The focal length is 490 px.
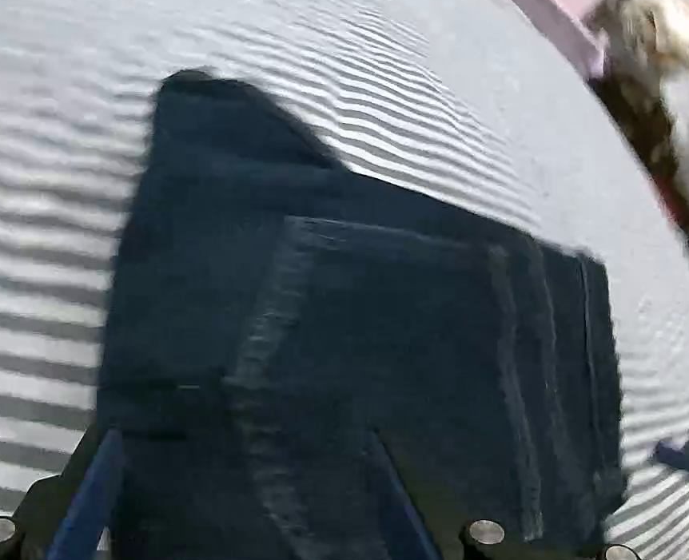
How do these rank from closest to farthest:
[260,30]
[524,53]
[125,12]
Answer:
[125,12] < [260,30] < [524,53]

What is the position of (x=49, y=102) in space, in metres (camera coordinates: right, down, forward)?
(-0.158, -0.102, 0.224)

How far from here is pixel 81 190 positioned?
20.9 centimetres

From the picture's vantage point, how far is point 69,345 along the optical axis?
172 mm

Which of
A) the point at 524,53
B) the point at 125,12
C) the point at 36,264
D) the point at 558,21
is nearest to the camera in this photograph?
the point at 36,264

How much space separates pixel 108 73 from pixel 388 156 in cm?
20.7

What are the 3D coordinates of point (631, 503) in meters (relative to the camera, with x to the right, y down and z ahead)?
(0.254, 0.178, 0.336)

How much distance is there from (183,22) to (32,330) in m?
0.28

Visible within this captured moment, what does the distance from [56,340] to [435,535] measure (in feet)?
0.53

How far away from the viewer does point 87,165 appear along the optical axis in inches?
8.57

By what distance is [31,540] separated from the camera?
0.193 feet

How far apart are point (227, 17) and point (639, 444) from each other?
20.59 inches

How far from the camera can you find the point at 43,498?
6.9 cm

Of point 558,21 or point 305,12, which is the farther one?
point 558,21

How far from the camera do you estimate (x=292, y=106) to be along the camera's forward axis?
1.100 ft

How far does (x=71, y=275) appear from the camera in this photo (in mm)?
186

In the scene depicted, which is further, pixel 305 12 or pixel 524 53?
pixel 524 53

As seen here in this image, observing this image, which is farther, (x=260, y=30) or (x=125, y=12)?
(x=260, y=30)

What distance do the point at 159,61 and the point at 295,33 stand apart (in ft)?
0.52

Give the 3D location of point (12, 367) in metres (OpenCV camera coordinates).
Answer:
(-0.124, 0.033, 0.153)

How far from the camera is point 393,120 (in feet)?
1.32

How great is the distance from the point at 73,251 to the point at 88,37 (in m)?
0.18

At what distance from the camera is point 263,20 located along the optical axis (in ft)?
1.28
